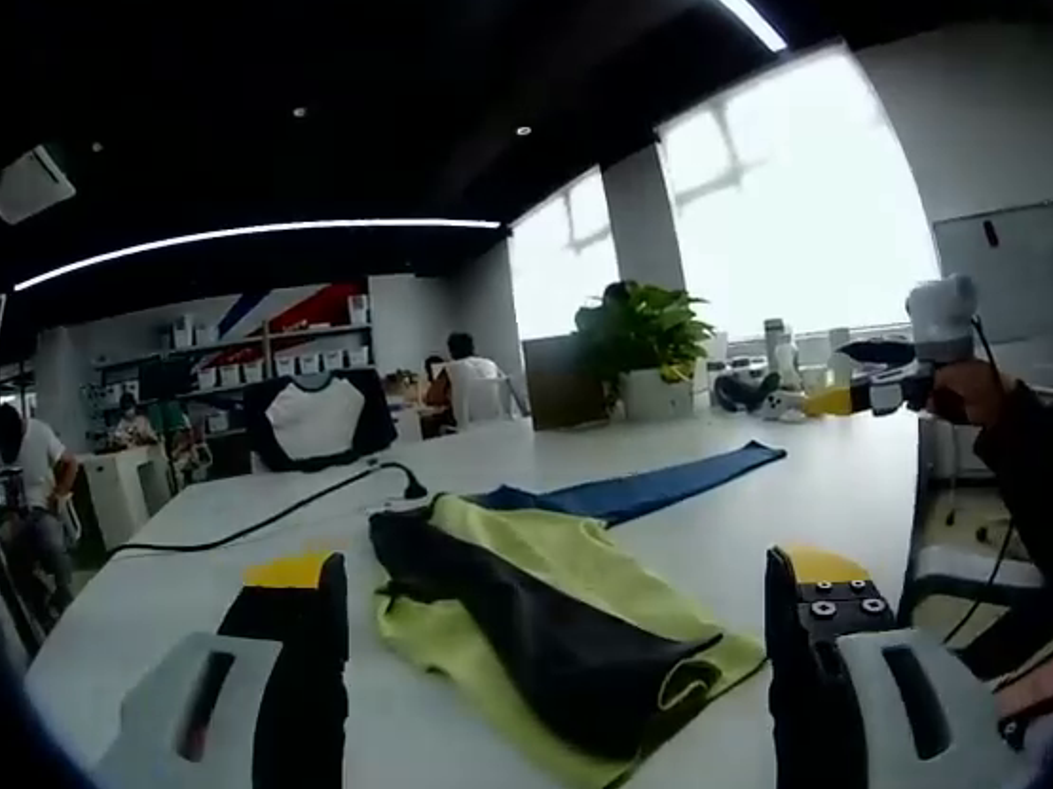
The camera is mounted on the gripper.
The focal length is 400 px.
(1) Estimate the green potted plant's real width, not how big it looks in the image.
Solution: My estimate is 30.7 centimetres.
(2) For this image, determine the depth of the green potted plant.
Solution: 95.6 centimetres.
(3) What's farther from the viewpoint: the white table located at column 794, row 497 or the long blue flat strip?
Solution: Farther: the long blue flat strip
